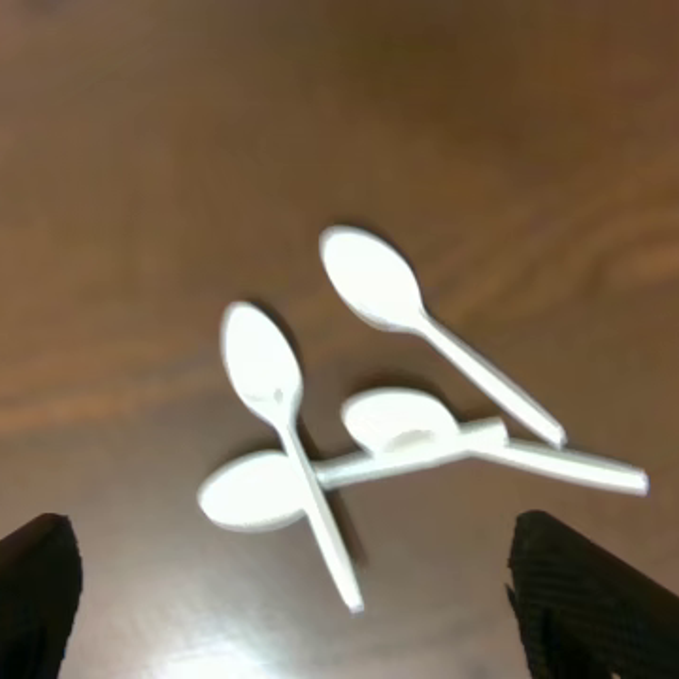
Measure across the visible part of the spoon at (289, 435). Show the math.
Physical span ≈ 18.7 cm
Edge pixels: (236, 302), (359, 610)
Span in the image = √((359 − 236)² + (610 − 302)²) = 332 px
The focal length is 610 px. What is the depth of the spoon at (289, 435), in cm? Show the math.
Depth = focal length × physical span / span in the image = 610 × 18.7 / 332 = 34.4 cm
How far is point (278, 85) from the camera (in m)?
0.357
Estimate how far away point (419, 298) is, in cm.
34.5
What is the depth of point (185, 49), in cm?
36.3
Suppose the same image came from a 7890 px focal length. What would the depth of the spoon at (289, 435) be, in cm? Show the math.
Depth = focal length × physical span / span in the image = 7890 × 18.7 / 332 = 444.4 cm
